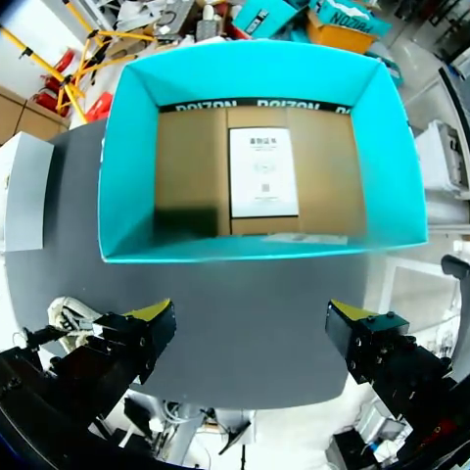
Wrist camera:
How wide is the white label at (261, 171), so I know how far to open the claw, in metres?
0.110 meters
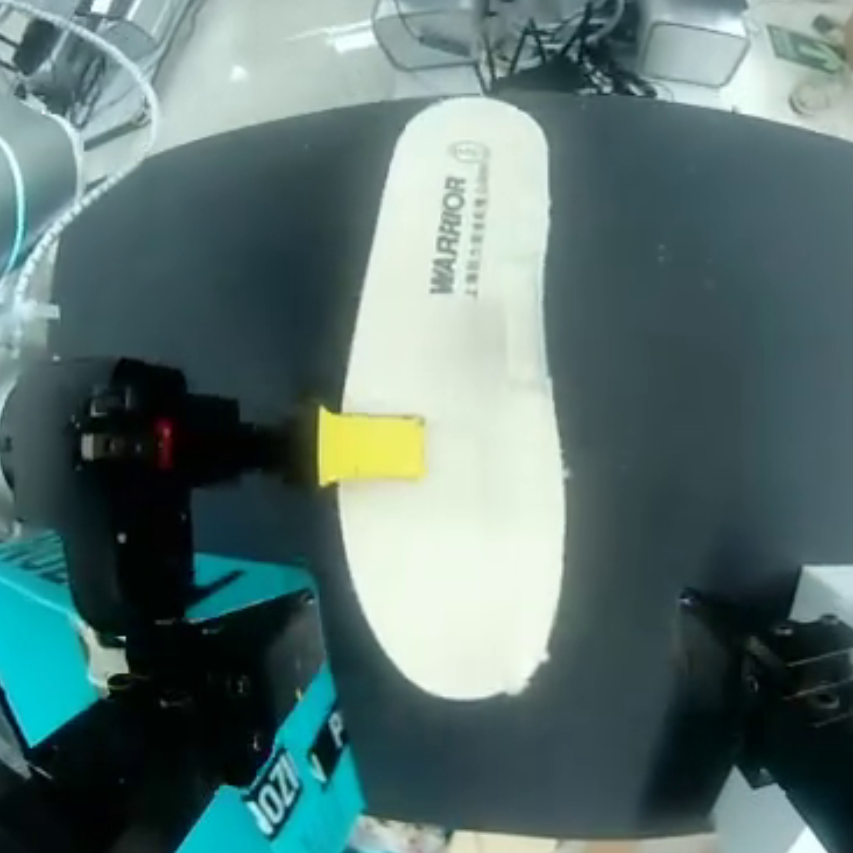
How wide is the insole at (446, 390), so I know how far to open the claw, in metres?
0.077 meters
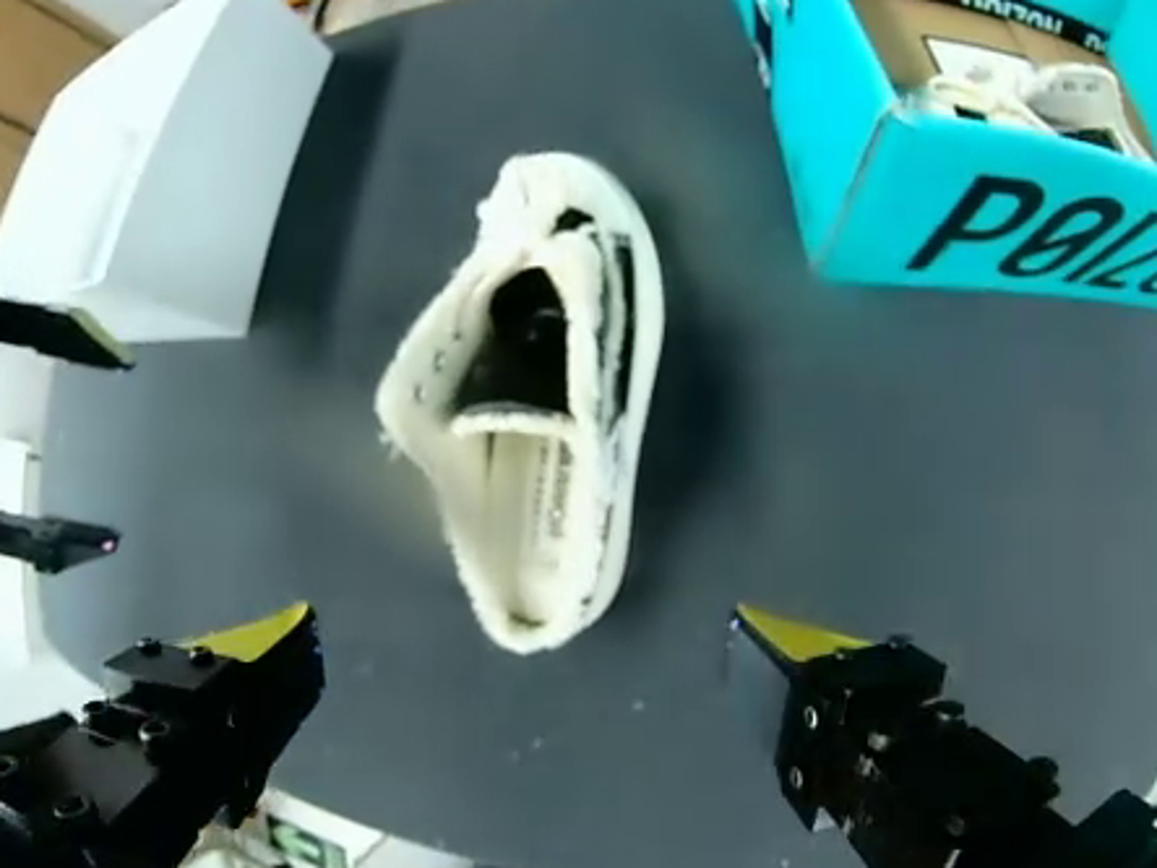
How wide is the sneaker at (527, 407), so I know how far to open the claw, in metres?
0.126 meters
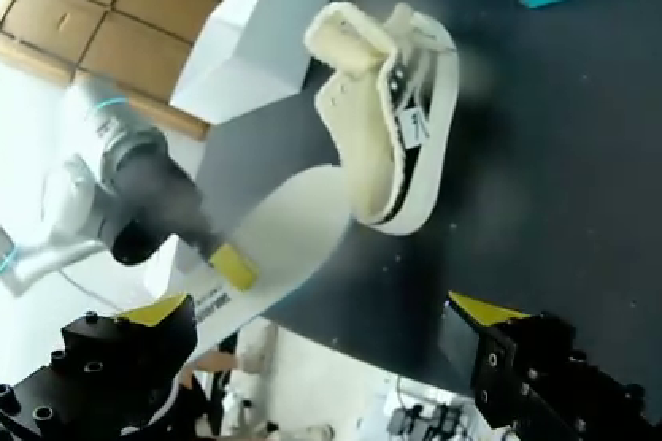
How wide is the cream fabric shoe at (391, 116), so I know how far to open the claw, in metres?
0.132 meters
